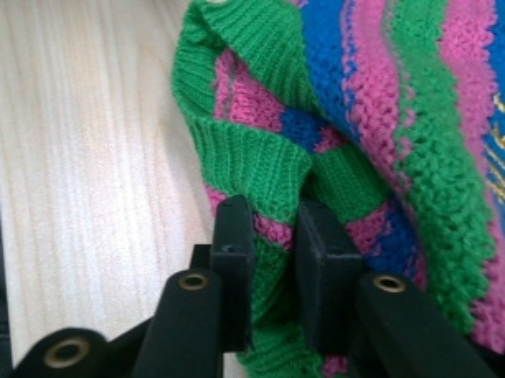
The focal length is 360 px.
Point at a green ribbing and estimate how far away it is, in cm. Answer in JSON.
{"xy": [444, 195], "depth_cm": 6.9}
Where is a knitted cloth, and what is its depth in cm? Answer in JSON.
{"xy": [390, 108], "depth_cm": 7.4}
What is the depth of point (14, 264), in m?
0.13
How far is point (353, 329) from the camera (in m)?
0.07
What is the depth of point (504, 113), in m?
0.10
